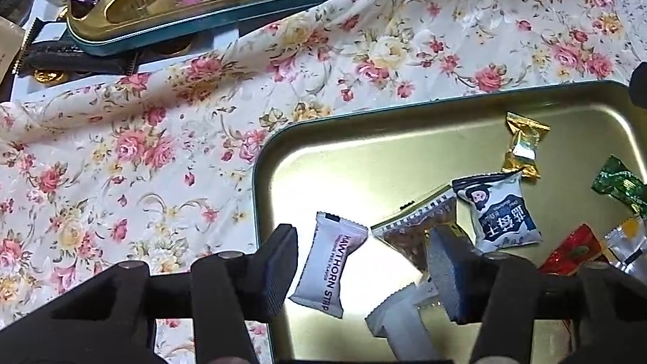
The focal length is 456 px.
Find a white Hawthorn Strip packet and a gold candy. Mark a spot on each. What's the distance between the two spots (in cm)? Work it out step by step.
White Hawthorn Strip packet: at (328, 263), depth ≈ 27.8 cm
Gold candy: at (523, 143), depth ≈ 32.4 cm
Difference across the image ≈ 15.9 cm
Depth difference = 32.4 − 27.8 = 4.6 cm
Total distance = √(difference across the image² + depth difference²) = √(15.9² + 4.6²) = 16.6 cm
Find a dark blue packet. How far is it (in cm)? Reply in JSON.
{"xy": [499, 213], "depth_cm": 28.4}
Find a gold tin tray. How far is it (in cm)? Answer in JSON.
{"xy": [575, 103], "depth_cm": 34.1}
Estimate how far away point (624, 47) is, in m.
0.375
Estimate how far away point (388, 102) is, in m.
0.343
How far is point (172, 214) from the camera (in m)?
0.304
